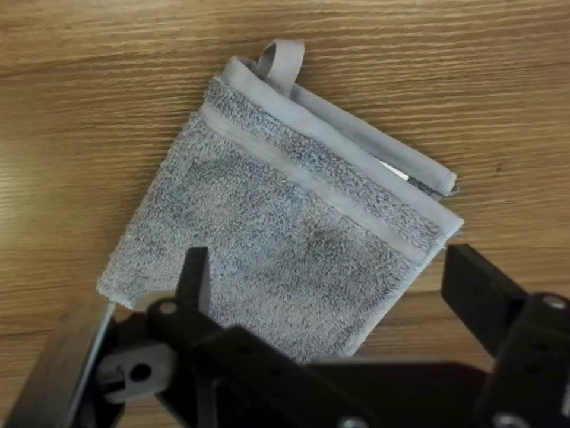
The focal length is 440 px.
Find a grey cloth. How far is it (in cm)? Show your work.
Location: (322, 232)
Edges: (173, 144), (379, 319)
Size in the image = sqrt((379 - 173)**2 + (319 - 144)**2) = 270 px
Real size ~ 17.7 cm
Distance = focal length * real size / size in the image = 440 * 17.7 / 270 = 28.8 cm
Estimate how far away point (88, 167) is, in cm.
28.2
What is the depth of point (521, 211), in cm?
27.8
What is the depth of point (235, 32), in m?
0.25
